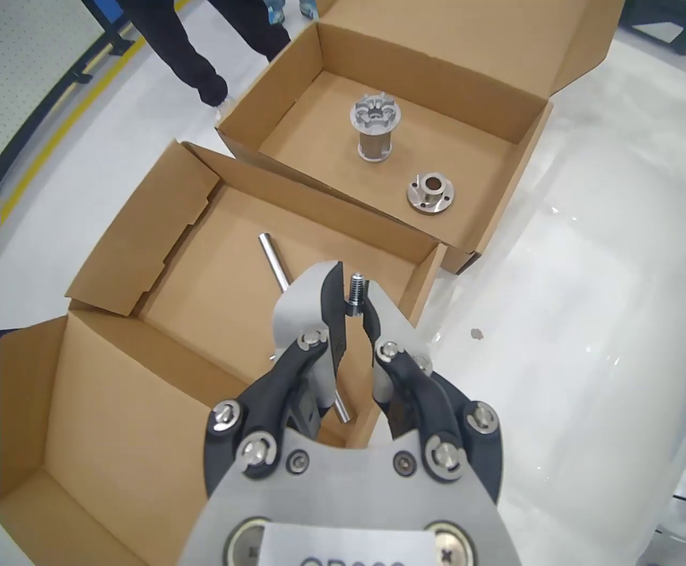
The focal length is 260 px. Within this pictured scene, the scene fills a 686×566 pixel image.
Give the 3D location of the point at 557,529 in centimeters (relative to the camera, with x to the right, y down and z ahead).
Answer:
(21.5, 23.8, 21.9)

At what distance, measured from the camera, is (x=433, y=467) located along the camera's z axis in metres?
0.058

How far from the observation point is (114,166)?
44.57 inches

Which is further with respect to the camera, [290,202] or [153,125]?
[153,125]

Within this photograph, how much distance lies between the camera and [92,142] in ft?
3.949

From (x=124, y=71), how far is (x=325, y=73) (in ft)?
5.872

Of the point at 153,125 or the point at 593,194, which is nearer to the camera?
the point at 593,194

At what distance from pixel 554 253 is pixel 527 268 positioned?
0.125 ft

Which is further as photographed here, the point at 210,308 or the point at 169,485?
the point at 210,308

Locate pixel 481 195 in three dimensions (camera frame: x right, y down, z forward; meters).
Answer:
(0.179, -0.113, 0.316)

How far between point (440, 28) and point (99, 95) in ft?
6.322

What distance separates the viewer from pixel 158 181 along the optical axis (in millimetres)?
289

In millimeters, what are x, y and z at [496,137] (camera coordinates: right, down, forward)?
(212, -199, 332)

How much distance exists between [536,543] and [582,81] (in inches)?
23.64

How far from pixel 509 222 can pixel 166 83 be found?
176.1 centimetres

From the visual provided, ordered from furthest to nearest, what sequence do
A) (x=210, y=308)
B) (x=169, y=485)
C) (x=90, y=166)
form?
1. (x=90, y=166)
2. (x=210, y=308)
3. (x=169, y=485)

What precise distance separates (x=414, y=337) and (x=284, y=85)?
395 millimetres

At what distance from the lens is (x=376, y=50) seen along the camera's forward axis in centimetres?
31.4

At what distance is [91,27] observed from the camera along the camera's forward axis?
1154mm

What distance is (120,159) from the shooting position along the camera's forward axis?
1.141 metres

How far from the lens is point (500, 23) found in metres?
0.285

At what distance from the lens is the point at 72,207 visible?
110.5cm

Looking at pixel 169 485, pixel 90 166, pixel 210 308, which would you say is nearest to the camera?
pixel 169 485
